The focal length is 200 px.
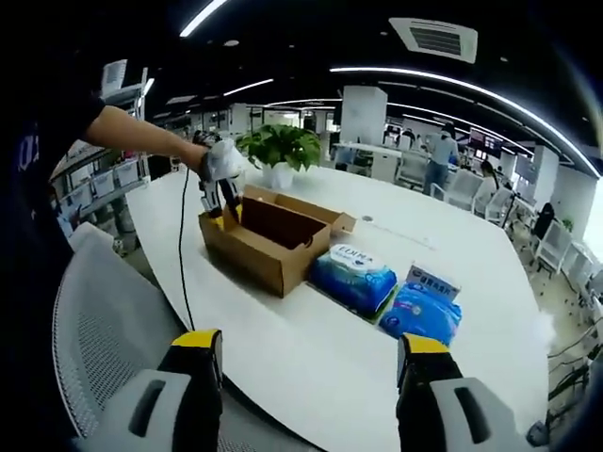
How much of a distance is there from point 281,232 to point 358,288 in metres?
0.25

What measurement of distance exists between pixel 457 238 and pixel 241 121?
643.3 centimetres

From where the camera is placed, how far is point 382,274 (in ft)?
1.09

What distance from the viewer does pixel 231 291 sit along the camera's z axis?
1.181 ft

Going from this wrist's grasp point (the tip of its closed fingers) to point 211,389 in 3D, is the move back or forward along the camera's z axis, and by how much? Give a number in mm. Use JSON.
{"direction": "back", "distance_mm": 70}

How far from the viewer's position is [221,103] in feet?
15.17

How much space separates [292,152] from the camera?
780mm

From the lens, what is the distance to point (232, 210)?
426mm

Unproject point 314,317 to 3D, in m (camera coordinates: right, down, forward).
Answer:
(0.006, 0.130, 0.323)

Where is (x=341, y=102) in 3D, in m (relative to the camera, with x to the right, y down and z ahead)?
(0.903, -4.079, 4.726)

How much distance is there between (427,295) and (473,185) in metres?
2.31

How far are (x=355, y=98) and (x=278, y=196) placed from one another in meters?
5.44

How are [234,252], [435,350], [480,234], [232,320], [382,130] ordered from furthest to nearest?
[382,130] → [480,234] → [234,252] → [232,320] → [435,350]

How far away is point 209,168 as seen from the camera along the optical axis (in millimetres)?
313

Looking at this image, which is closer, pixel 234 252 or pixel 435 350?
pixel 435 350

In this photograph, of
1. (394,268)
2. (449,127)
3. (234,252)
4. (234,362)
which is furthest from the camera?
(449,127)

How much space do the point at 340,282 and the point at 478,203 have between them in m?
2.59

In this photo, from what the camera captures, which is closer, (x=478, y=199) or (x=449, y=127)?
(x=478, y=199)

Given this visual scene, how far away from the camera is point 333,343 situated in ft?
0.92

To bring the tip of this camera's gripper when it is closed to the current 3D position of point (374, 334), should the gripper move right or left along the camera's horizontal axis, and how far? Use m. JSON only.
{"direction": "right", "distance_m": 0.095}

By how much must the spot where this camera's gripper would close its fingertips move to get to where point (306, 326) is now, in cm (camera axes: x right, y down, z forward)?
(-1.8, 8.4, 18.0)

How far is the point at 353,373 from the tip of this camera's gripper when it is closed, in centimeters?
18.0

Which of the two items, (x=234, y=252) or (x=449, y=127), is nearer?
(x=234, y=252)

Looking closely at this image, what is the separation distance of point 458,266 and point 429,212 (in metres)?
0.39

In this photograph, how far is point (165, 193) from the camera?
0.88m

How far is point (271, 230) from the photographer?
51.5cm

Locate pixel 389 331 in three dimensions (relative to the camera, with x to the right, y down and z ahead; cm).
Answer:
(13.3, 15.2, 29.3)
